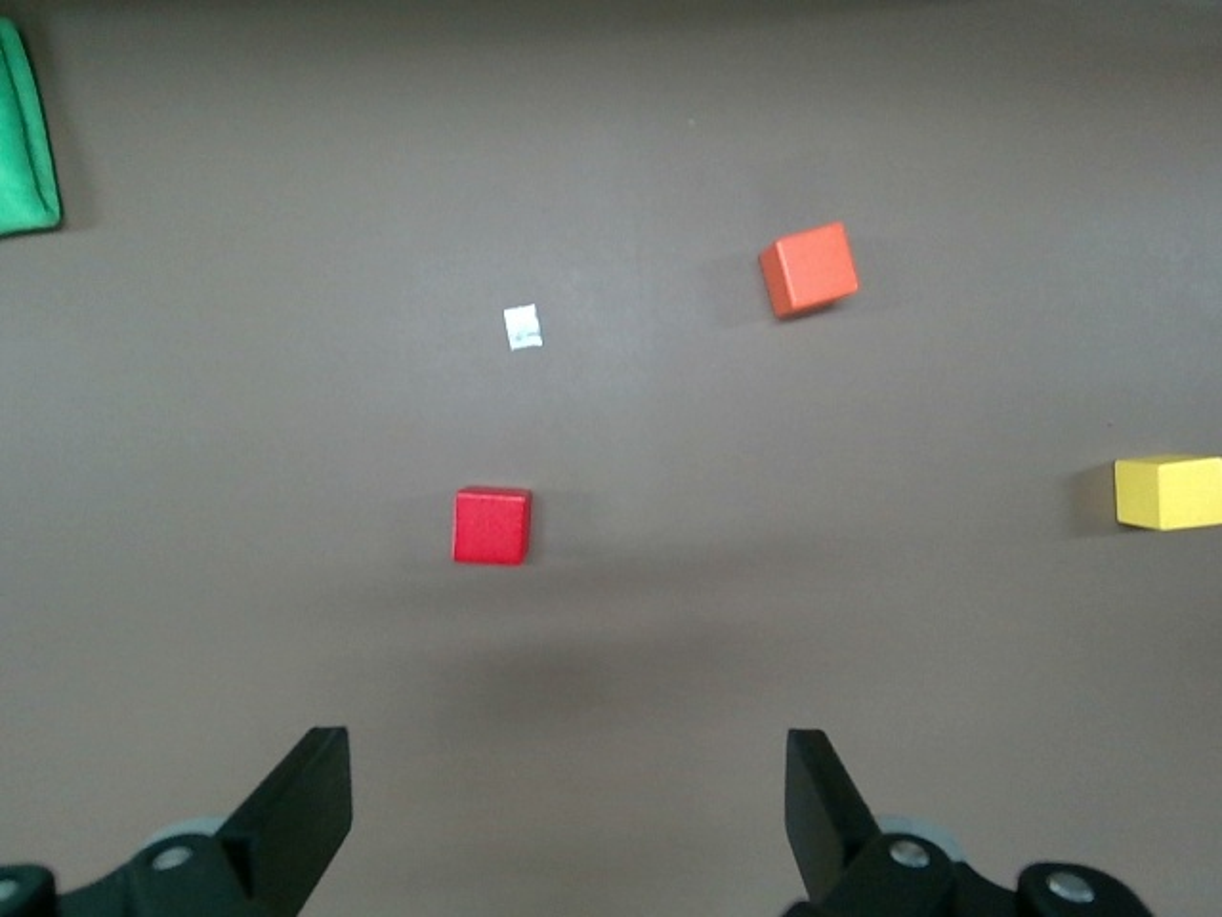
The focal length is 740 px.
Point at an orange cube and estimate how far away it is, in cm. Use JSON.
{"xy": [808, 266], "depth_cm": 51.0}
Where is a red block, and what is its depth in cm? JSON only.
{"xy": [489, 514], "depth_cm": 51.2}
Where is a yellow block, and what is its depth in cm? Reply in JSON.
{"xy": [1165, 491], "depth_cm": 53.6}
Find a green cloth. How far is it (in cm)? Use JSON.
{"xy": [31, 201], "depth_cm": 51.8}
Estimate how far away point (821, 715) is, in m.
0.583
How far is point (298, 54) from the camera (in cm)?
53.1
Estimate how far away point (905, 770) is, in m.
0.589
